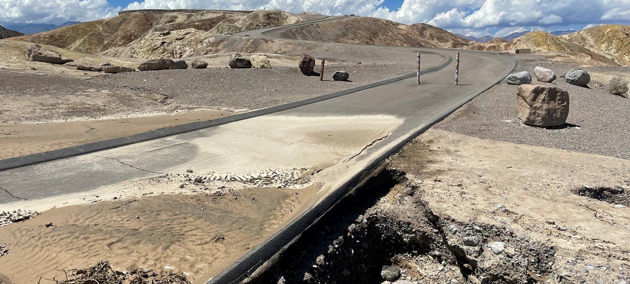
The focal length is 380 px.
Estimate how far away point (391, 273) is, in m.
4.715
